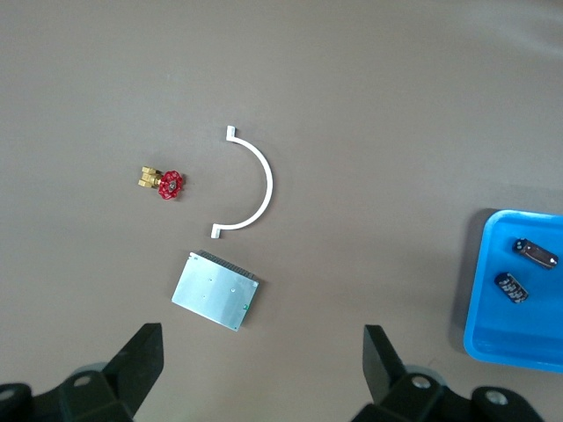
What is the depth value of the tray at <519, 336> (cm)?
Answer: The range from the camera to the tray at <519, 336> is 59.8 centimetres.
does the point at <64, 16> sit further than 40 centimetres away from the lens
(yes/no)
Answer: yes
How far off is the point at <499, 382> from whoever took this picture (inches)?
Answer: The range from the camera to the point at <499, 382> is 24.1 inches.
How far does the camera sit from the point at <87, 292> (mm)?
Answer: Seen from the camera, the point at <87, 292> lies at a depth of 653 millimetres.
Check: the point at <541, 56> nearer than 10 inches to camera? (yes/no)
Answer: no
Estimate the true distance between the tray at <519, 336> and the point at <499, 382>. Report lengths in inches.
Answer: The estimated distance from the point at <499, 382> to the tray at <519, 336> is 3.7 inches.
